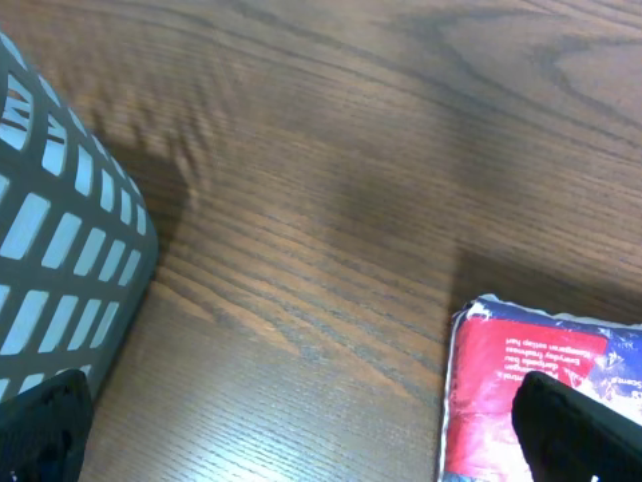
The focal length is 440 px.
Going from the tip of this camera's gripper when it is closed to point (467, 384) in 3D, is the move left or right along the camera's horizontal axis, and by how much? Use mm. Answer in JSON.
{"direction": "right", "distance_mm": 78}

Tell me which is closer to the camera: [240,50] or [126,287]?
[126,287]

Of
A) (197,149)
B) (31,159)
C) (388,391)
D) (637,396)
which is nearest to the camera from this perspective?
(31,159)

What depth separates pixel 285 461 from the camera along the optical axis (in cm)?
26.1

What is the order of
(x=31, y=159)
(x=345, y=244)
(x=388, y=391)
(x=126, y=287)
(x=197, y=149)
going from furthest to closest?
(x=197, y=149)
(x=345, y=244)
(x=388, y=391)
(x=126, y=287)
(x=31, y=159)

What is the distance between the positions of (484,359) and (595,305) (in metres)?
0.103

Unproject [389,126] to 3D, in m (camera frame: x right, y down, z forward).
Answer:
(0.048, -0.081, 0.311)

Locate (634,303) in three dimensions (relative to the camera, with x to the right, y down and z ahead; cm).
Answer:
(19.1, 3.8, 27.0)

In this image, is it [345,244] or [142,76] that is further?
[142,76]

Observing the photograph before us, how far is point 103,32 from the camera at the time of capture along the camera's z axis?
1.152 ft

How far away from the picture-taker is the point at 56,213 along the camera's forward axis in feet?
0.541

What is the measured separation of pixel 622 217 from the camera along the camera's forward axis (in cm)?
28.4

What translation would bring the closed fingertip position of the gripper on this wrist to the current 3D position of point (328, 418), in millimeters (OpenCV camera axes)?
(10, 74, 170)

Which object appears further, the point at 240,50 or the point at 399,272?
the point at 240,50

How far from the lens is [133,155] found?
1.050ft

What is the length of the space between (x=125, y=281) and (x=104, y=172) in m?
0.070

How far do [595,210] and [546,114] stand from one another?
7.4 centimetres

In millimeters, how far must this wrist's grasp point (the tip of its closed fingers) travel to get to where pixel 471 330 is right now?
157

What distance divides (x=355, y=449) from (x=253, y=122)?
231 mm

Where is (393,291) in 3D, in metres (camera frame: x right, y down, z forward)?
(0.046, 0.032, 0.282)

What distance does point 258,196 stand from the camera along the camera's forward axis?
0.999 ft

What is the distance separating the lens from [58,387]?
0.268 feet

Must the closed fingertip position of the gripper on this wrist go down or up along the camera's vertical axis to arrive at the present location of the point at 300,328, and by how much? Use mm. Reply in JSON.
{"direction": "down", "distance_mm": 22}

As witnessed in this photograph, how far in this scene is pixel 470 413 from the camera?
0.215 metres

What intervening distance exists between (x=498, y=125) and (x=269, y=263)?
0.605 feet

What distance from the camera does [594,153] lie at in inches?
11.66

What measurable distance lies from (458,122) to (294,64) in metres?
0.128
